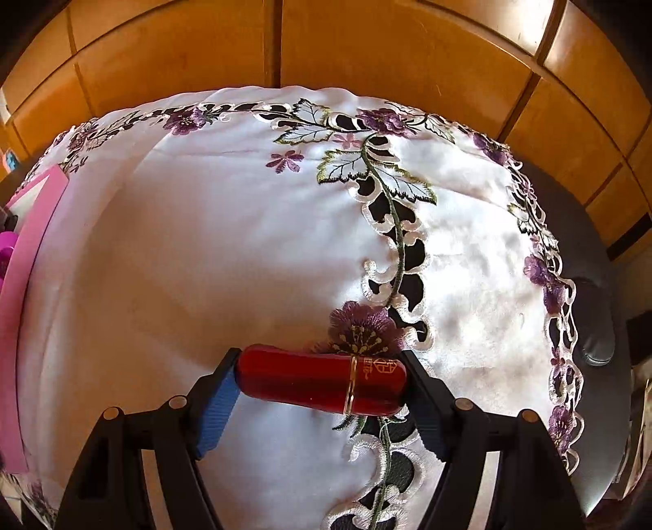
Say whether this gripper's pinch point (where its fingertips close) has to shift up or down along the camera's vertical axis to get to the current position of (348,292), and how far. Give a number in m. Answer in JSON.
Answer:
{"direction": "up", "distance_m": 0.032}

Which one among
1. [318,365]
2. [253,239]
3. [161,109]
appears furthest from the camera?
[161,109]

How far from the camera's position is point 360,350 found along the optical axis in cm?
12.2

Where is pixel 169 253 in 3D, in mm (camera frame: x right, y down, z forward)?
(-94, -19, 135)

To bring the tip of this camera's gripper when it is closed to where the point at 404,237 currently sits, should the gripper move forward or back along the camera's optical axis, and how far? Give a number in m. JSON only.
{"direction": "forward", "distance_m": 0.026}

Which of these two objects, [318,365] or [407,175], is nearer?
[318,365]

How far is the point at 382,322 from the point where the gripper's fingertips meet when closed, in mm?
36

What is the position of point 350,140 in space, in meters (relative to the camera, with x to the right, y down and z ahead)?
(0.027, -0.129, 0.195)

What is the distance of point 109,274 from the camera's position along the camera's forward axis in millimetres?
123

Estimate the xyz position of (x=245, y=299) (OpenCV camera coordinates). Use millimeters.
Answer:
(-40, 8, 129)

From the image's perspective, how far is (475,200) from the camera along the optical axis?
18.1 centimetres

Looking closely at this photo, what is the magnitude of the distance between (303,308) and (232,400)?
0.059 m

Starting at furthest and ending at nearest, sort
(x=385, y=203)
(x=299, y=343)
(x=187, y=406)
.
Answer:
1. (x=385, y=203)
2. (x=299, y=343)
3. (x=187, y=406)

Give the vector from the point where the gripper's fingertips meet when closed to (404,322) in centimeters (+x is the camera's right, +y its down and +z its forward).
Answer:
(4.5, -1.6, 0.2)

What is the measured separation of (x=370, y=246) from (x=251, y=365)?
97mm

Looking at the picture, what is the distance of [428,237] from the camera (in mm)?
158

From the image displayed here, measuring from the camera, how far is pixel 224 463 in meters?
0.091

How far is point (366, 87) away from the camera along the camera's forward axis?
0.275 meters

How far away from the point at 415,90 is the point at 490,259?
0.287 metres

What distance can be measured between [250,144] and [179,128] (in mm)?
95

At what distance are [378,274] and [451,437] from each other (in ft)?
0.322

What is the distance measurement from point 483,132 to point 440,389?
0.433 metres

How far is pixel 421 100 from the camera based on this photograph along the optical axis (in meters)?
0.277

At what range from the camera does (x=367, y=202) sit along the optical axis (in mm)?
165

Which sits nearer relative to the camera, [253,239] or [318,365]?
[318,365]

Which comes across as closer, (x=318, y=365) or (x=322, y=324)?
(x=318, y=365)

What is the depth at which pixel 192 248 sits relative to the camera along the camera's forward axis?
0.138 meters
